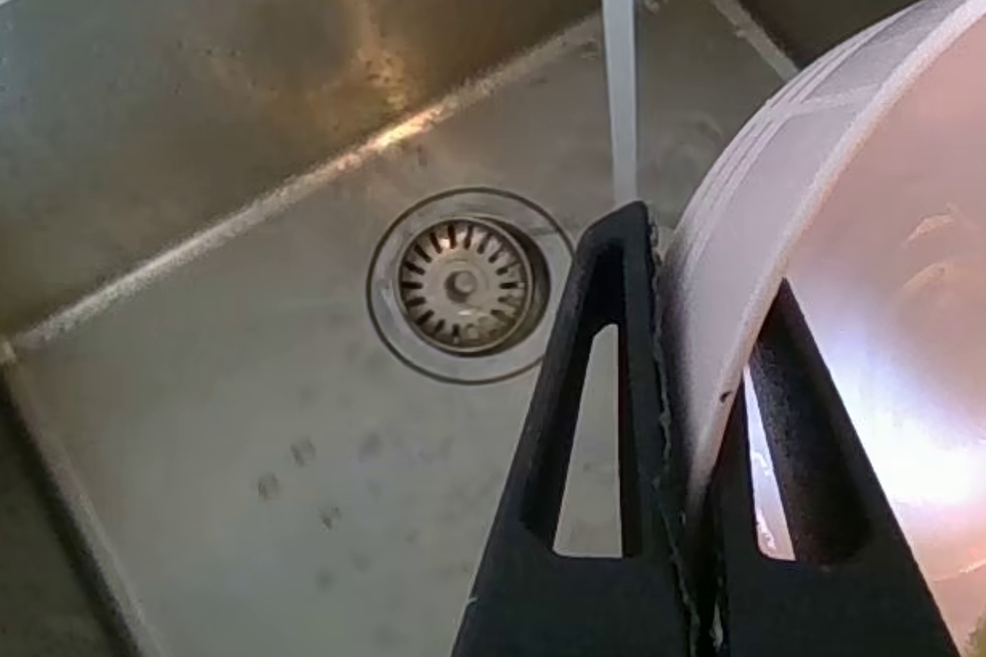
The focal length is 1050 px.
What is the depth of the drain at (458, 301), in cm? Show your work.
Actual size ≈ 11.5 cm
Edges: (436, 378), (491, 189)
Apparent size = √((491 − 436)² + (378 − 189)²) = 197 px
Distance = focal length × actual size / apparent size = 1050 × 11.5 / 197 = 61.3 cm
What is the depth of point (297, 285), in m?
0.58
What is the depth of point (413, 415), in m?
0.55
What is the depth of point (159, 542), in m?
0.52
